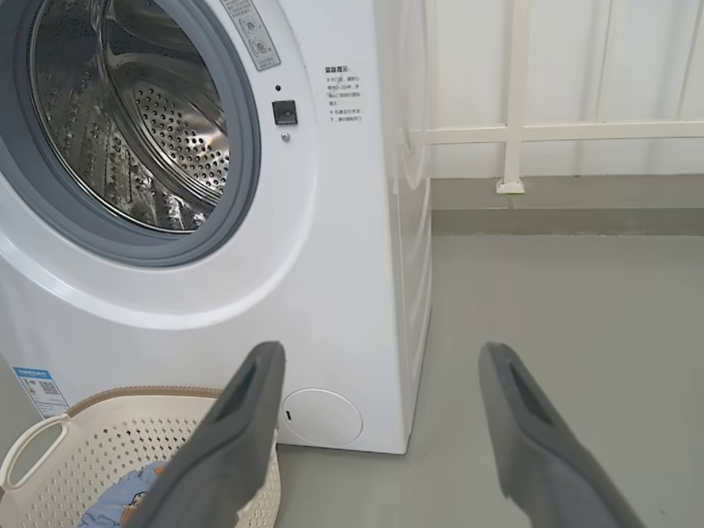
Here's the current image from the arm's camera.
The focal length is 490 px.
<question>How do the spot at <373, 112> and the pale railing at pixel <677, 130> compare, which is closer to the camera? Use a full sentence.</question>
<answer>Of the spot at <373, 112> and the pale railing at pixel <677, 130>, the one in front from the camera's view is the spot at <373, 112>.</answer>
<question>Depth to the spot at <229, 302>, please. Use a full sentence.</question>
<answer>The spot at <229, 302> has a depth from the camera of 56.9 cm.</answer>
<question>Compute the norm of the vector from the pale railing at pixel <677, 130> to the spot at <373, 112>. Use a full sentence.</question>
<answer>The distance of the pale railing at pixel <677, 130> from the spot at <373, 112> is about 96.3 cm.</answer>
